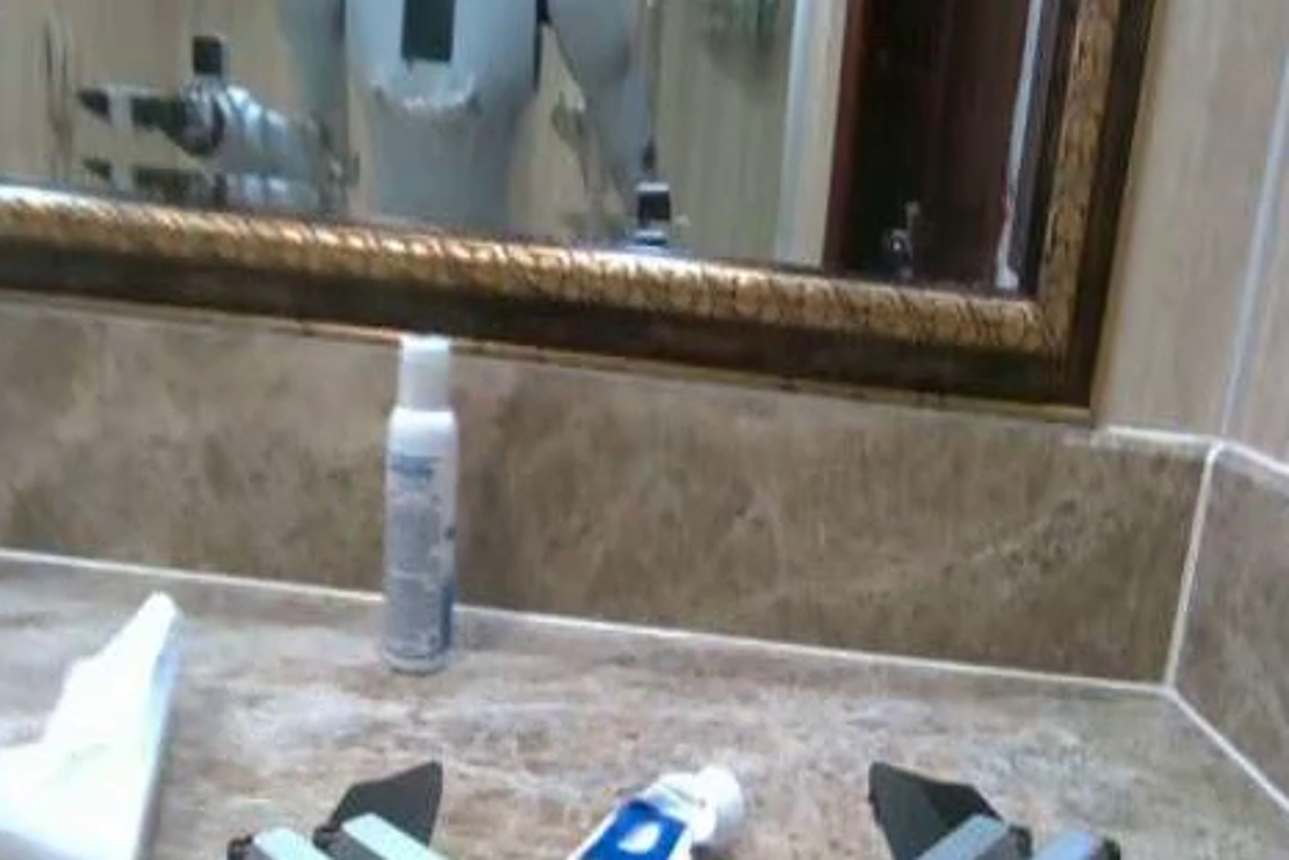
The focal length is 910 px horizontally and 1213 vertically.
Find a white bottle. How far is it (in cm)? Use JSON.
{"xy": [421, 424], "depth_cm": 48.7}
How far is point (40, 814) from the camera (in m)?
0.309
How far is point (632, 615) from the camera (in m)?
0.585
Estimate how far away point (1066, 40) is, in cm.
51.1
